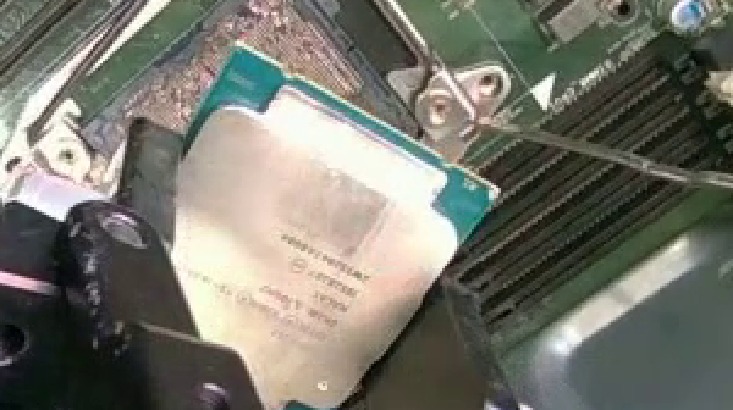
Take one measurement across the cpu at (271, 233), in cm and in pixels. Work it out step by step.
Real size ≈ 4.2 cm
Edge pixels: (179, 176), (409, 319)
Size in pixels = √((409 - 179)² + (319 - 176)²) = 271 px
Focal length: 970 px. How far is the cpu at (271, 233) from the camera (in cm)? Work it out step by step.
Distance from the camera = focal length × real size / size in pixels = 970 × 4.2 / 271 = 15.0 cm
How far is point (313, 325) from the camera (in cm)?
14.9
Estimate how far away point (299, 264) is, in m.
0.144
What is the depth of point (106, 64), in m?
0.215
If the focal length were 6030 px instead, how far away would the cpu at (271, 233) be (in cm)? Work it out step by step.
Distance from the camera = focal length × real size / size in pixels = 6030 × 4.2 / 271 = 93.5 cm
